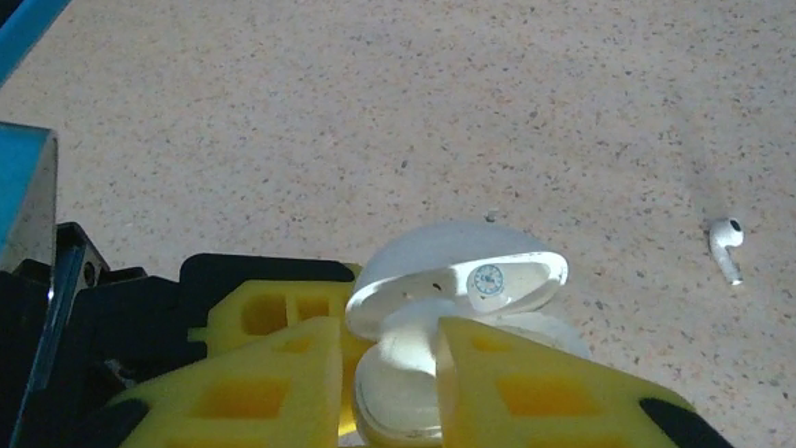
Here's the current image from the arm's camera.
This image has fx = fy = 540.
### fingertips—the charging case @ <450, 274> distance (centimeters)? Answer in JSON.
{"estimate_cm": 2.0}

